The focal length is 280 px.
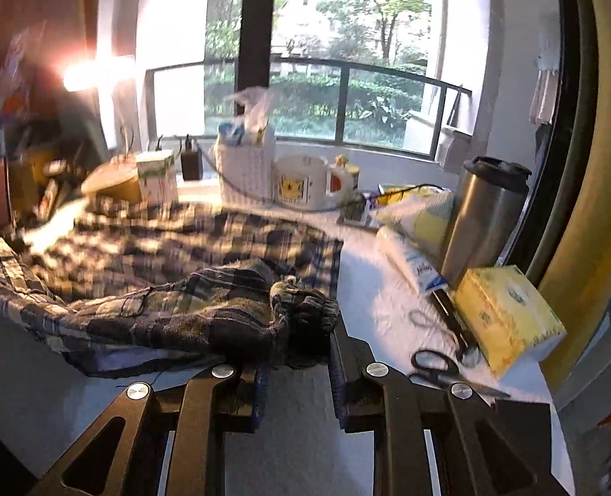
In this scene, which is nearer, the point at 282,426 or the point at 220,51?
the point at 282,426

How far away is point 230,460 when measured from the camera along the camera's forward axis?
156 mm

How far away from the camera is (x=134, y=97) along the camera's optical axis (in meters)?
1.594

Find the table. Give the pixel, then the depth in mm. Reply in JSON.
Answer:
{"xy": [373, 281], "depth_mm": 335}

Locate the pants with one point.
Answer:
(193, 300)

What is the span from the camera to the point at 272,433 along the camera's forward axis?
17.9 cm

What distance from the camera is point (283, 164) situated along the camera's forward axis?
1.547 feet

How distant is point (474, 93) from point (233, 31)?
6.168ft

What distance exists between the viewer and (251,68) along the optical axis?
0.475 metres

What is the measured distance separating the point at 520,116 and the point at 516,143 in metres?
0.204

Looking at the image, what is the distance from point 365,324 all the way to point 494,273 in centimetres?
16.3

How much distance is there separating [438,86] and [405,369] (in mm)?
2192

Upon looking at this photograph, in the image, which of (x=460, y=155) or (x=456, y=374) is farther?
(x=460, y=155)

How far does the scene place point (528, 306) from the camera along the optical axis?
214mm

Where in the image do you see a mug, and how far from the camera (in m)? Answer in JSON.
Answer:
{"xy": [302, 182], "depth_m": 0.464}

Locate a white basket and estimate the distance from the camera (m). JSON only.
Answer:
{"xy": [248, 163], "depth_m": 0.450}

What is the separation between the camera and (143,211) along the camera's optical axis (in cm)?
42.4

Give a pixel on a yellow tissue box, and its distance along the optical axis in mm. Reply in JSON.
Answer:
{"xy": [509, 312], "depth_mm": 214}

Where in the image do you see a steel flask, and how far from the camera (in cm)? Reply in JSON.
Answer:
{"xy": [486, 213], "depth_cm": 25.9}

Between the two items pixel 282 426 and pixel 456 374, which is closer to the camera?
pixel 282 426

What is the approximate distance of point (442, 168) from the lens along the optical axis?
1870 mm

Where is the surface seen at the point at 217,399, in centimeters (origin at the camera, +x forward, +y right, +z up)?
(6.7, -2.5, -4.3)

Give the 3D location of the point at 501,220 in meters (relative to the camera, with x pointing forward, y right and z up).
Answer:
(0.252, 0.219, 0.031)
